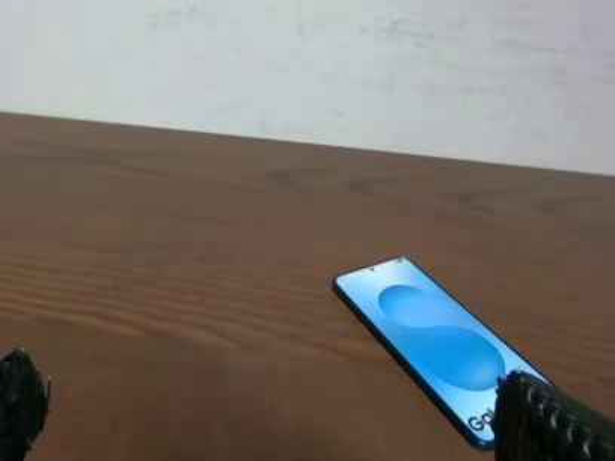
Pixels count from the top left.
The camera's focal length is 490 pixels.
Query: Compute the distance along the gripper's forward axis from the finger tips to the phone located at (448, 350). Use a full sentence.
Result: The phone located at (448, 350) lies ahead of the gripper tips, along the gripper axis, by 7.2 in.
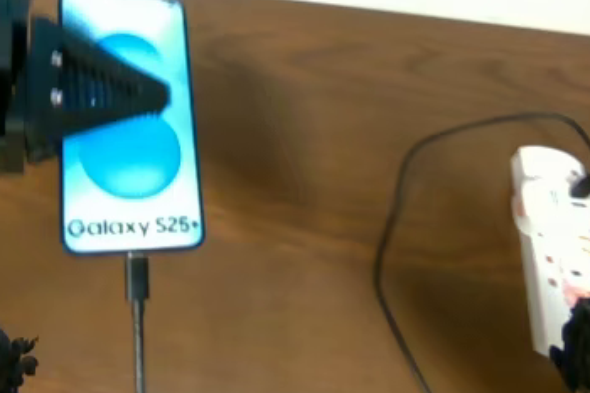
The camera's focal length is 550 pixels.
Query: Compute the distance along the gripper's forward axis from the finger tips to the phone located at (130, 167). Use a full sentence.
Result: The phone located at (130, 167) lies ahead of the gripper tips, along the gripper axis, by 7.7 in.
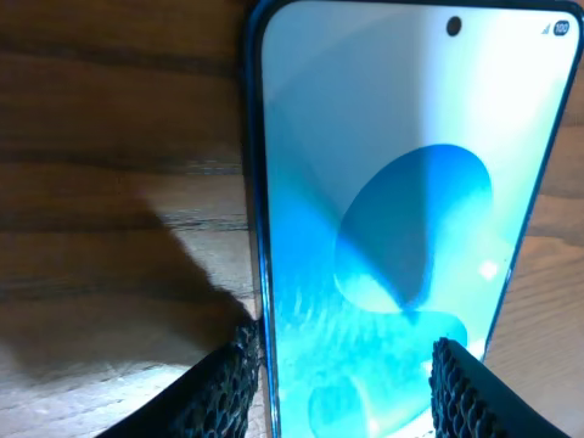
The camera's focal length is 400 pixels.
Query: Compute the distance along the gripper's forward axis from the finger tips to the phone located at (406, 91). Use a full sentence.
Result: The phone located at (406, 91) lies ahead of the gripper tips, along the gripper axis, by 0.3 in.
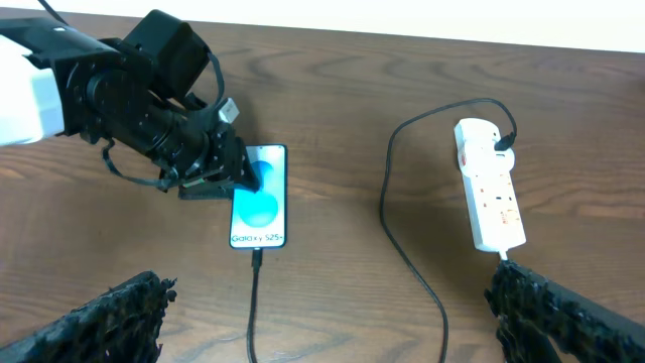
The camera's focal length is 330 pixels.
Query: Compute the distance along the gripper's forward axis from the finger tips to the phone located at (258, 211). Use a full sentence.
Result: The phone located at (258, 211) lies ahead of the gripper tips, along the gripper axis, by 12.9 in.
